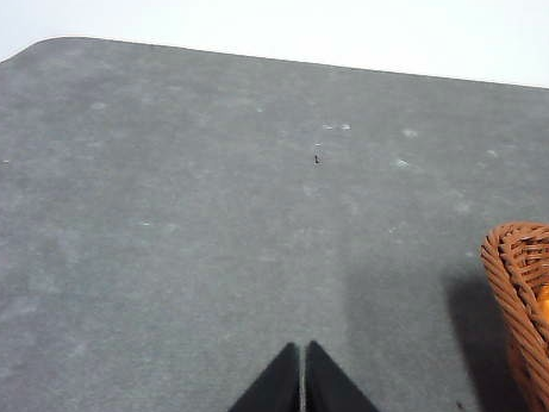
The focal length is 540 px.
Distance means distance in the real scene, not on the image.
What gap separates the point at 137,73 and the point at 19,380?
1.487 ft

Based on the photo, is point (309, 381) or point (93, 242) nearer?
point (309, 381)

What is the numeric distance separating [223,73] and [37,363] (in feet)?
1.559

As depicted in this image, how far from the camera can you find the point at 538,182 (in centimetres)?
48.6

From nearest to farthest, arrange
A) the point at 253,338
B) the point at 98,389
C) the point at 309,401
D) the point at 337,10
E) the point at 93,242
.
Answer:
the point at 309,401, the point at 98,389, the point at 253,338, the point at 93,242, the point at 337,10

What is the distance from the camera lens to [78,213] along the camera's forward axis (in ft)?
1.267

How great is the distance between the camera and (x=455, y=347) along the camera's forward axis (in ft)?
0.981

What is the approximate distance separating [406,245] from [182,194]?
17.2 cm

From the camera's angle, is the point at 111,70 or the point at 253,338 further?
the point at 111,70

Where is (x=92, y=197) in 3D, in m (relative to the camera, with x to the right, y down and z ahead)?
(-0.133, -0.006, 0.407)

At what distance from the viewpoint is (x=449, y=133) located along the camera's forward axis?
56.7cm

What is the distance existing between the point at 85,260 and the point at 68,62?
39.9 centimetres

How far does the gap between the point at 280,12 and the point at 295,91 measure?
13.4cm

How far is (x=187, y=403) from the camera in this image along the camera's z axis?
0.839 ft

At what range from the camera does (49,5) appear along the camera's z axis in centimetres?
72.5

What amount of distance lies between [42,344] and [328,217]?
211 millimetres

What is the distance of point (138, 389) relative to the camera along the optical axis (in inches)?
10.26

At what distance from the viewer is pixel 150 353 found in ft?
0.921

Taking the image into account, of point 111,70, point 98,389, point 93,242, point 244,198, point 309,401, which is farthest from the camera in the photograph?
point 111,70

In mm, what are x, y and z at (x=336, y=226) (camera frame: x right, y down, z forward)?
(46, 15, 398)

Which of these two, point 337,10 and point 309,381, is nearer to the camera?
point 309,381

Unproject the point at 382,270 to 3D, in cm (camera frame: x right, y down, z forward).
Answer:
(7.2, 4.3, 35.5)

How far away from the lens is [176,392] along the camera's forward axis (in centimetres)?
26.0
